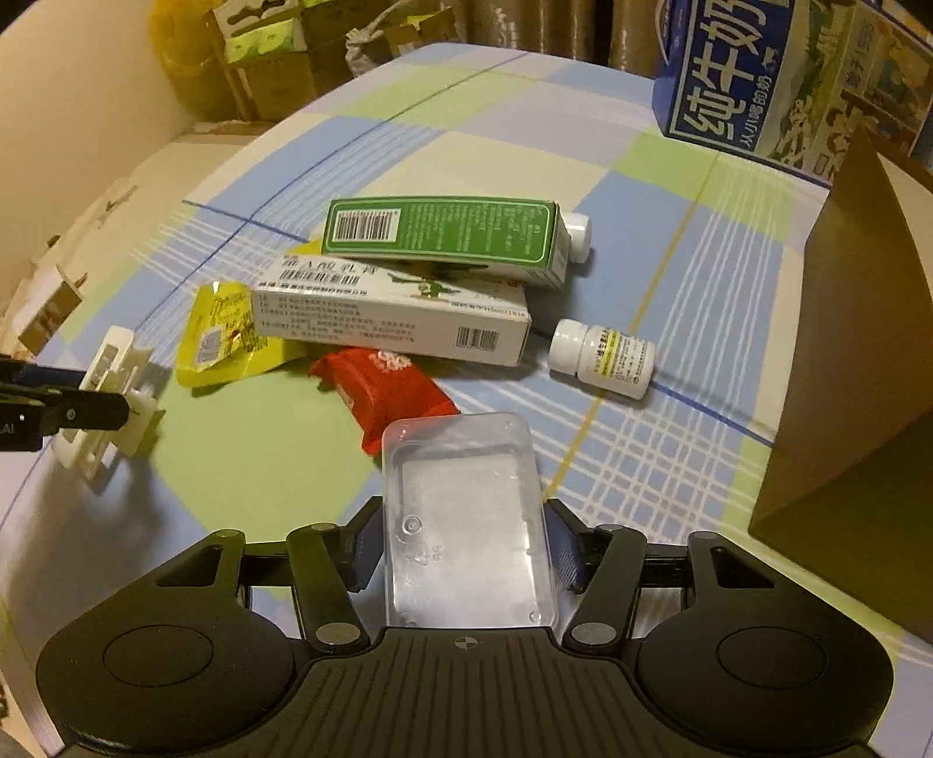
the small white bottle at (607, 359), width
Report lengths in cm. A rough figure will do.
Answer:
3 centimetres.
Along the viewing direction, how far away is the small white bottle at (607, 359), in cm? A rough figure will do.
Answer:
18 centimetres.
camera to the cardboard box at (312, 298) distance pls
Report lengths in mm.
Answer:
180 millimetres.
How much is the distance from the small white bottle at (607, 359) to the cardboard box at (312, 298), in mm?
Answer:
132 millimetres.
